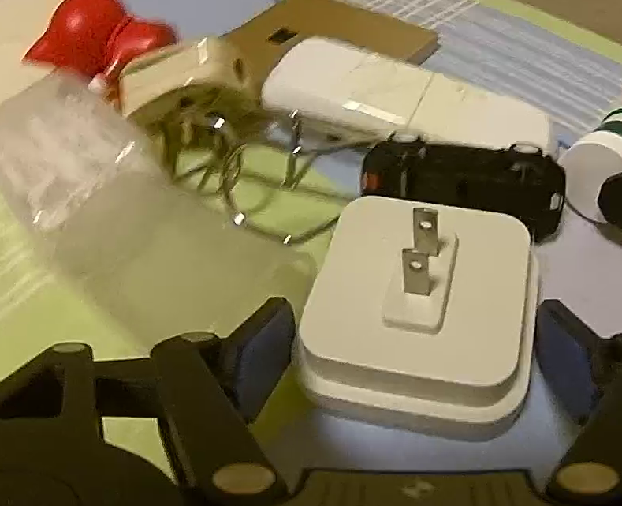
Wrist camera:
The camera sees the surface at (225,423) at a depth of 3.1 inches.
The range offset of the surface at (412,28) beyond the surface at (319,354) is 4.7 inches.
As far as I can tell, the surface at (532,223) is 7.1 inches from the camera.
